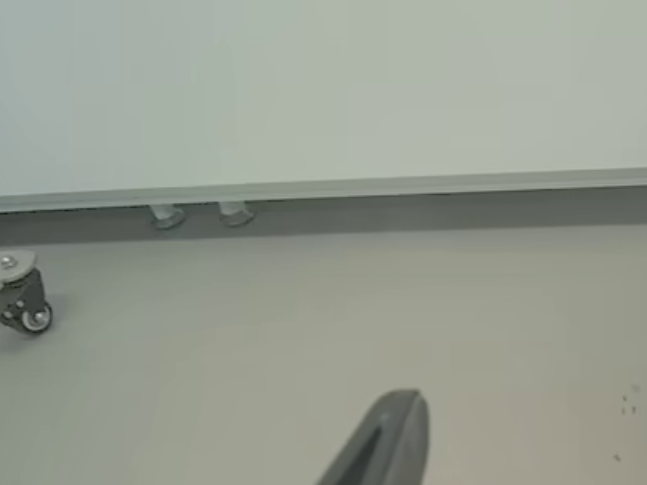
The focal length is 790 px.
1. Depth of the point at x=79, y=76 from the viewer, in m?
Roughly 0.887 m from the viewpoint.
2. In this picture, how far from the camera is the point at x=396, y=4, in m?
That's 0.737 m.
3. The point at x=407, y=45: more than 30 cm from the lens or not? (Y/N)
Y
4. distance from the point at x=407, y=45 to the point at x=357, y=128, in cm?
roughly 10.5 cm
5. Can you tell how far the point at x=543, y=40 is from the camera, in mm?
Approximately 712 mm.
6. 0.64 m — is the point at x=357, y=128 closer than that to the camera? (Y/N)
N
